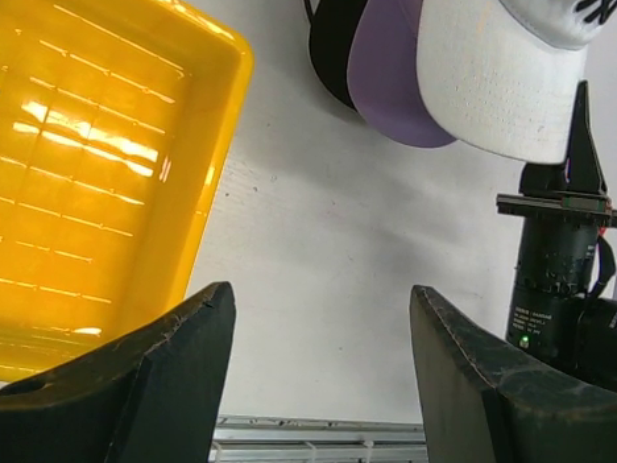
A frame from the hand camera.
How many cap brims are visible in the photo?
Three cap brims
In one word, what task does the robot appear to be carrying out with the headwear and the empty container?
Packing
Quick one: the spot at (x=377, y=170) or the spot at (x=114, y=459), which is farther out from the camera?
spot at (x=377, y=170)
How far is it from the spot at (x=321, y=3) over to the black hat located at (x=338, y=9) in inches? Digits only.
0.8
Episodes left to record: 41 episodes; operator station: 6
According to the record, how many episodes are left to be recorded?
There are 41 episodes left to record.
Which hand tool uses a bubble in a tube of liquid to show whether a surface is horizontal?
A spirit level
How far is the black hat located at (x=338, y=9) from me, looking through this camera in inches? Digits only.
15.4
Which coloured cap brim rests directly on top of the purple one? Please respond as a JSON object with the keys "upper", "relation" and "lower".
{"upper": "white cap brim", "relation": "on", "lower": "purple cap brim"}
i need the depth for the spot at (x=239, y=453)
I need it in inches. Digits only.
17.6
